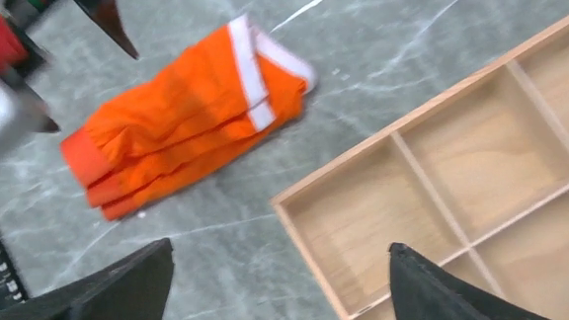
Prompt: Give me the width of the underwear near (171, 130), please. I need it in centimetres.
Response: 10.6

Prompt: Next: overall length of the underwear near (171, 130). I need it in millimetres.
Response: 224

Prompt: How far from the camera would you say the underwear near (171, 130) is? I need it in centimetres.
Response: 38.6

